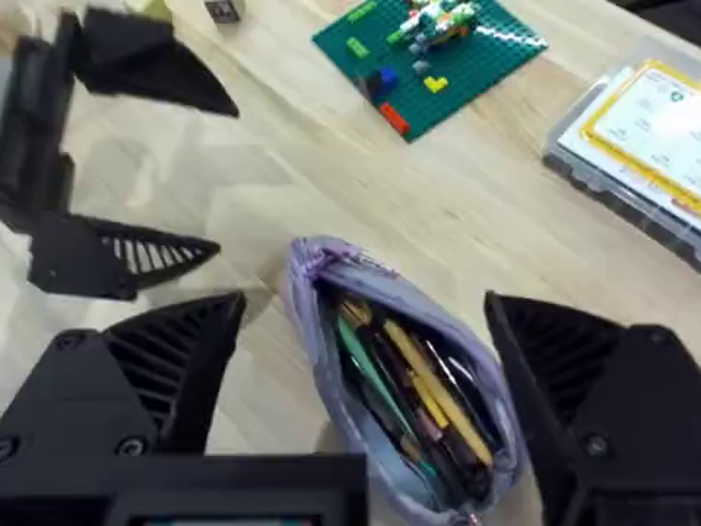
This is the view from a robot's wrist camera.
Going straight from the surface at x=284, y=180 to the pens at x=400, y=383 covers 21.5 centimetres.
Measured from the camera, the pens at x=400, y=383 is 36.1 centimetres away.
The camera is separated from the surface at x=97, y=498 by 10.0 centimetres.
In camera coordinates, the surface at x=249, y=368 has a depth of 41.9 centimetres.
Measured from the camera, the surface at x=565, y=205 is 42.4 centimetres away.
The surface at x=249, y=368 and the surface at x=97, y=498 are 32.3 centimetres apart.
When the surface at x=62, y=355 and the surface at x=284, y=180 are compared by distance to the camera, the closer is the surface at x=62, y=355.
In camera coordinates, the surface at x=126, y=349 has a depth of 14.2 centimetres.
